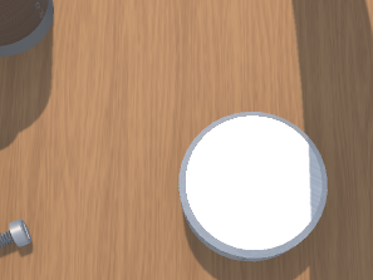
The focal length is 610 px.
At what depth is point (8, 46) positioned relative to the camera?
389 millimetres

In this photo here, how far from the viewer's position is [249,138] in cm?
34.6

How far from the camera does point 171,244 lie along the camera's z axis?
36.6cm

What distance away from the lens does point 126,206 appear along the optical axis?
0.373m

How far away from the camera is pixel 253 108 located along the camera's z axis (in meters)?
0.387

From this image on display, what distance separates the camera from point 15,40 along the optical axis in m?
0.384
